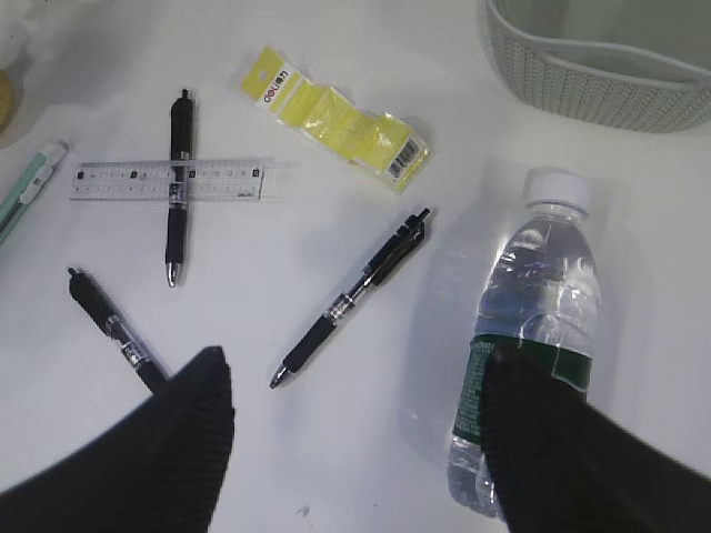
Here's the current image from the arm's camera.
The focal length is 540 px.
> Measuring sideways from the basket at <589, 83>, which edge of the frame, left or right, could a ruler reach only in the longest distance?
left
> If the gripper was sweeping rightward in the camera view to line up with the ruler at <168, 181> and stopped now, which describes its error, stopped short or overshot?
overshot
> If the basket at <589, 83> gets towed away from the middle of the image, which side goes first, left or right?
right
